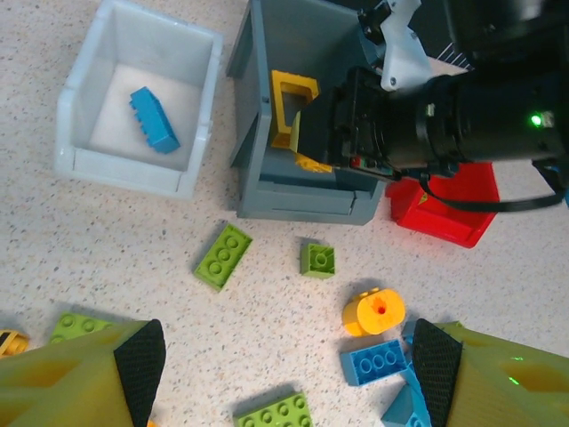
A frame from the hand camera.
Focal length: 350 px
Prompt: In a left-right flipped copy of this image, is the blue brick seen at (368, 365) to the left or right of the gripper?
Response: left

Prompt: If this image were mirrored top-to-bottom, would the blue brick seen at (368, 365) then be to the right or left of the green brick seen at (214, 270)?
Response: right

Prompt: If the gripper was sweeping rightward in the camera view to line up with the green brick seen at (214, 270) and stopped now, which describes its error, stopped short or overshot?
Response: overshot

